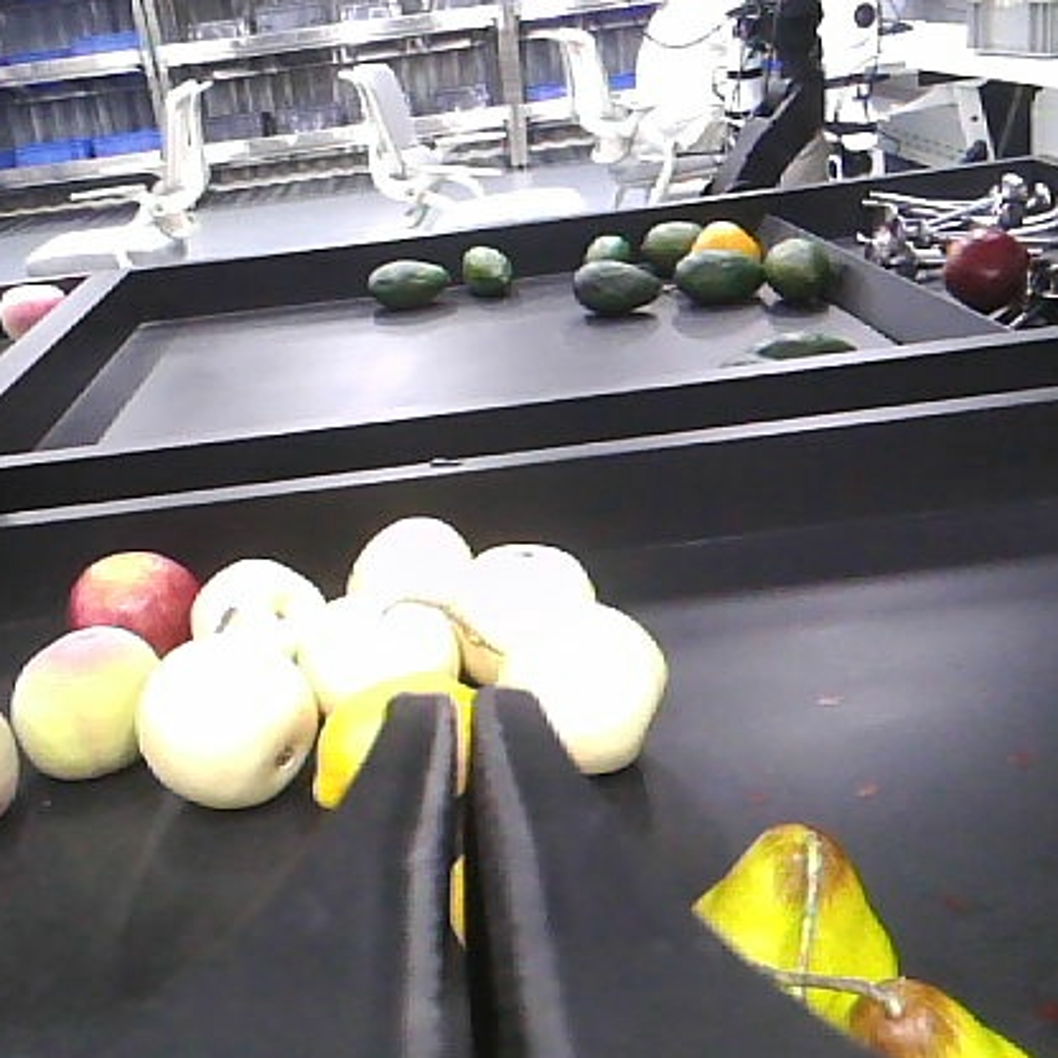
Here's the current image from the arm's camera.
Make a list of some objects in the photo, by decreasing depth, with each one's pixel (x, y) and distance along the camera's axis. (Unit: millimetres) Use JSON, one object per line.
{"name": "green avocado", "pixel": [487, 270], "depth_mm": 1519}
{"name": "green avocado", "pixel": [614, 245], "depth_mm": 1513}
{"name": "green avocado", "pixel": [395, 283], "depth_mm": 1504}
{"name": "green avocado", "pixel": [667, 242], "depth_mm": 1489}
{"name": "orange fruit", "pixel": [718, 235], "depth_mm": 1413}
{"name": "green avocado", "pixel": [606, 286], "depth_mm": 1367}
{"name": "green avocado", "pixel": [705, 275], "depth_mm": 1367}
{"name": "red apple", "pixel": [988, 268], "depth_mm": 1193}
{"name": "green avocado", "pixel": [789, 344], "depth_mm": 1050}
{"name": "red apple", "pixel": [151, 596], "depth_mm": 724}

